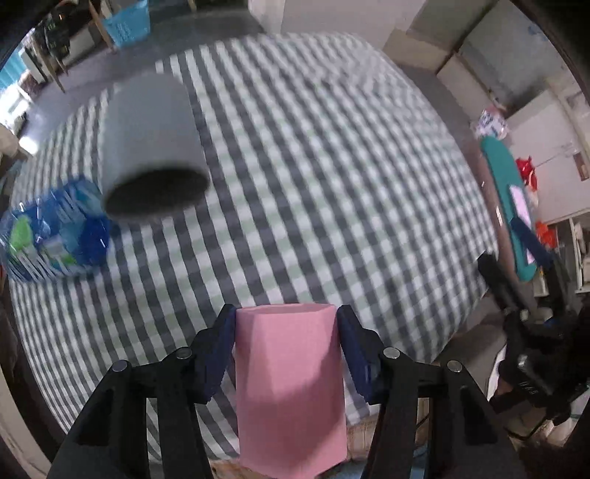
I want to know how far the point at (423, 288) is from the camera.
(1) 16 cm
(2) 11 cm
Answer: 1
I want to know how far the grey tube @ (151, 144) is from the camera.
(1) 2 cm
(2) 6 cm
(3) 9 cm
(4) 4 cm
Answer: 3
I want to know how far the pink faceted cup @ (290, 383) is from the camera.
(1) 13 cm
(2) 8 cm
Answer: 2
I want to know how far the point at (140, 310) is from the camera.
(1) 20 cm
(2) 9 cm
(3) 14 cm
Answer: 3
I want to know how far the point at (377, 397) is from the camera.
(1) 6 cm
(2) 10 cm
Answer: 1
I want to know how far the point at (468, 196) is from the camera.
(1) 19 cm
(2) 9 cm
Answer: 1
